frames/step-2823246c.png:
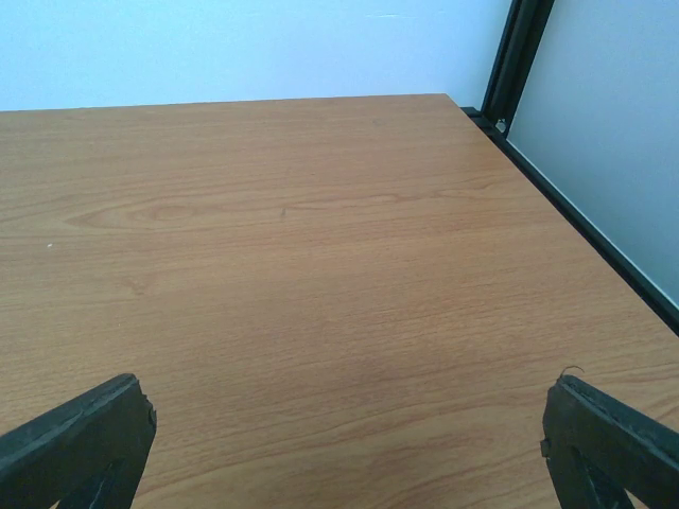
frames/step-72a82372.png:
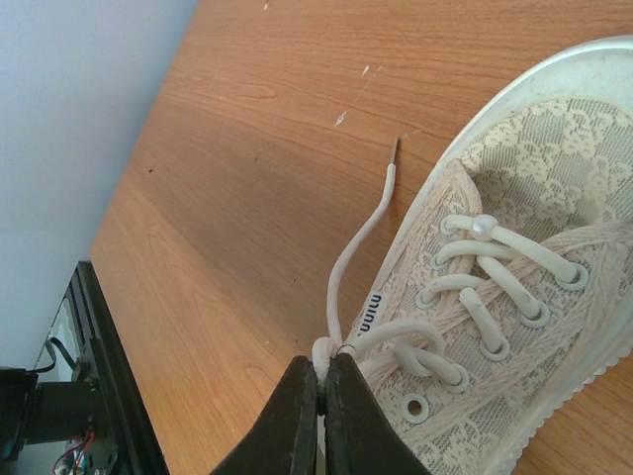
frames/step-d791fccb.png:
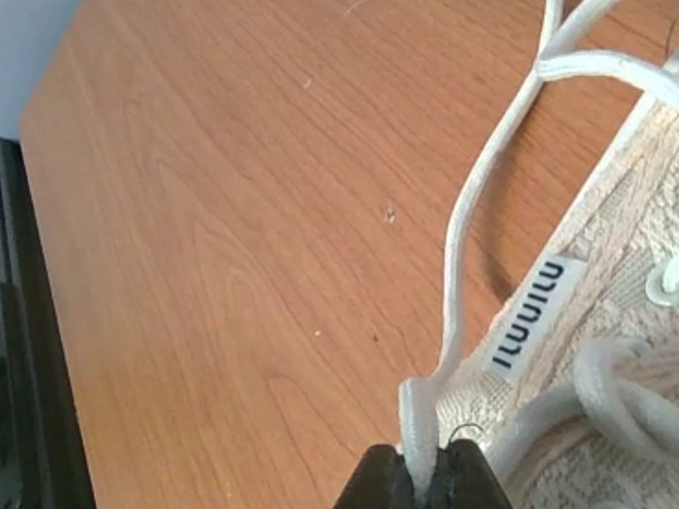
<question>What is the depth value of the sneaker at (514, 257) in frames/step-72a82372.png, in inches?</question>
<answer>I'd estimate 5 inches.</answer>
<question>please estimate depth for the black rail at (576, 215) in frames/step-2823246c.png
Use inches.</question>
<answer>It's 16 inches away.</answer>
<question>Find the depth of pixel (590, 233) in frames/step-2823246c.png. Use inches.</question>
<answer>About 15 inches from the camera.</answer>
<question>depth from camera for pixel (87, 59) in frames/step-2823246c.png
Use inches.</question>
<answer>Roughly 15 inches from the viewpoint.</answer>
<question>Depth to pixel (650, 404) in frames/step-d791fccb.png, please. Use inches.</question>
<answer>Maybe 4 inches.</answer>
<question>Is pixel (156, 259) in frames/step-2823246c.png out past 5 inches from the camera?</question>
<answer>Yep.</answer>
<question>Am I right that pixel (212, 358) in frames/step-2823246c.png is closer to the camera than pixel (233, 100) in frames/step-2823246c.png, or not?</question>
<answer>Yep.</answer>
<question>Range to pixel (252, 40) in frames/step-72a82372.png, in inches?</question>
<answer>It's 16 inches away.</answer>
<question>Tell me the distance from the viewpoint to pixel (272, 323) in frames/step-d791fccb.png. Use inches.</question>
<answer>It's 11 inches away.</answer>
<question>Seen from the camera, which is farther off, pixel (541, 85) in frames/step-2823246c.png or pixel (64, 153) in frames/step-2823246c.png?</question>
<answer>Farther: pixel (541, 85) in frames/step-2823246c.png</answer>
